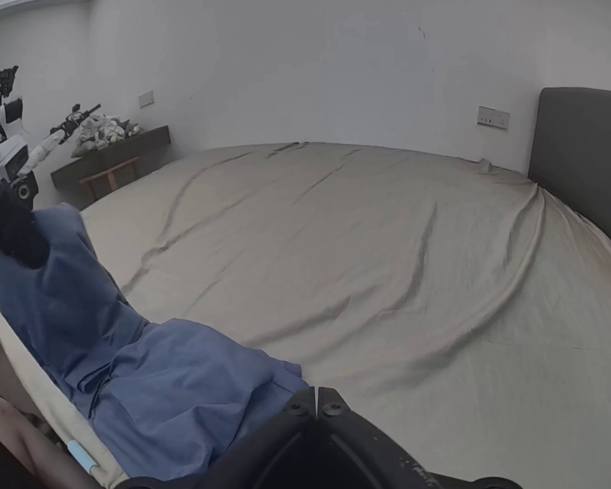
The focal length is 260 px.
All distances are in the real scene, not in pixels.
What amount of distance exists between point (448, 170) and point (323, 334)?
904mm

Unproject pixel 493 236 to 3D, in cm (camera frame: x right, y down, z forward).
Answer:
(39.6, -3.0, 45.1)

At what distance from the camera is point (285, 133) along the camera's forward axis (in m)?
1.401

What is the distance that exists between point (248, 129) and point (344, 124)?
566 millimetres

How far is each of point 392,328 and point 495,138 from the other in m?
1.330

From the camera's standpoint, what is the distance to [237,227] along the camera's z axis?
0.534 meters

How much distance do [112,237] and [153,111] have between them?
148.8 cm

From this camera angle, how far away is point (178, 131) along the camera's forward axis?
158.3cm

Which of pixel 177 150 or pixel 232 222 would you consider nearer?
pixel 232 222

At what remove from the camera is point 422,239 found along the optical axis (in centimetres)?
44.6

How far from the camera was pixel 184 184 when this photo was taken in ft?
2.952

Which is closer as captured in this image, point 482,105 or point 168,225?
point 168,225

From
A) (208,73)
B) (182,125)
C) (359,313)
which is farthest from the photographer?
(182,125)

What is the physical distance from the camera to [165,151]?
66.76 inches

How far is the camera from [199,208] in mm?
654

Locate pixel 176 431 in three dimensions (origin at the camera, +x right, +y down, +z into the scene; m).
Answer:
(-0.109, 0.147, 0.156)

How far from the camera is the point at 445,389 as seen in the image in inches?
7.95

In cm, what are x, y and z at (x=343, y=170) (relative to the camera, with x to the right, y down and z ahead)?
(12.8, -25.6, 86.6)

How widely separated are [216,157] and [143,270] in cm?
100.2

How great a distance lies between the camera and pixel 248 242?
475mm

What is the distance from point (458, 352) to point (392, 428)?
4.72 inches

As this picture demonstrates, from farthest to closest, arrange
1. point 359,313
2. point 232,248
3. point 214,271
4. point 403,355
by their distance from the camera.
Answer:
1. point 232,248
2. point 214,271
3. point 359,313
4. point 403,355

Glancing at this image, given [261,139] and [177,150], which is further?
[177,150]
